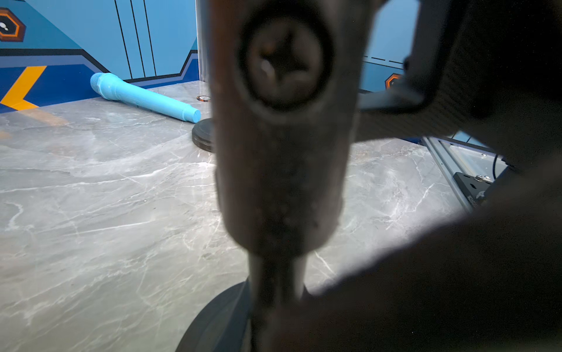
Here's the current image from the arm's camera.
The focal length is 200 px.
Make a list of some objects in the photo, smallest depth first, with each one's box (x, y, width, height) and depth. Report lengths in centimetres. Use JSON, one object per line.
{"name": "black round disc", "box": [192, 118, 21, 34], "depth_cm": 33.1}
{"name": "light blue microphone", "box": [90, 73, 111, 50], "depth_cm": 38.8}

